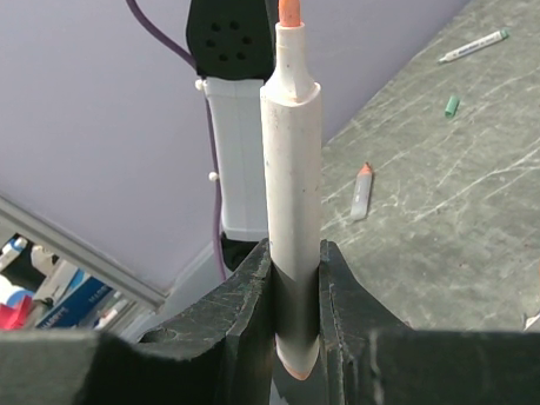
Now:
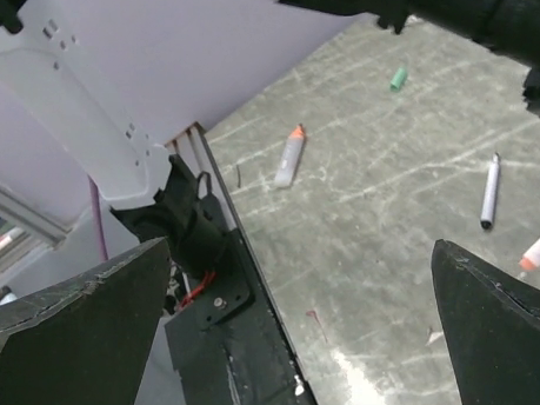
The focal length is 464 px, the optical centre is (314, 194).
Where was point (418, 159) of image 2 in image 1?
[483, 169]
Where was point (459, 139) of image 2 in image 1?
[519, 144]
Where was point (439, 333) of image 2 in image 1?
[534, 318]
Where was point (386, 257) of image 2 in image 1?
[468, 260]
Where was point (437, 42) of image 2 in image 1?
[481, 69]
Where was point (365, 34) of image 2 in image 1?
[413, 77]
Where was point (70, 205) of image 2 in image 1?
[166, 272]
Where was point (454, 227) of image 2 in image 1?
[530, 221]
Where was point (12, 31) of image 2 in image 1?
moved
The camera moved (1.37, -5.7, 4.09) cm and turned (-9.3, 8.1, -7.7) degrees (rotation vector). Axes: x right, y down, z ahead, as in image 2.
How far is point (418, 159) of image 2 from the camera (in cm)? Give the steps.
In image 1: (483, 169)
Lens distortion: small
Corrected for the turn = (483, 169) rotated by (9.3, -8.1, 7.7) degrees = (421, 113)
Disparity in y = 113 - 159 = -46 px
Pixels from centre = 113 - 194 = -81 px
Depth = (focal length * move down - pixels from centre * move ahead) / disparity = (464 * (-5.7) - (-81) * 4.09) / (-46) = (-2644.8 - (-331.29)) / (-46) = -2313.51 / (-46) = 50.3 cm
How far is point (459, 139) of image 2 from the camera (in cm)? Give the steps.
In image 1: (519, 144)
Lens distortion: small
Corrected for the turn = (519, 144) rotated by (9.3, -8.1, 7.7) degrees = (459, 94)
Disparity in y = 94 - 139 = -45 px
Pixels from centre = 94 - 194 = -100 px
Depth = (focal length * move down - pixels from centre * move ahead) / disparity = (464 * (-5.7) - (-100) * 4.09) / (-45) = (-2644.8 - (-409)) / (-45) = -2235.8 / (-45) = 49.7 cm
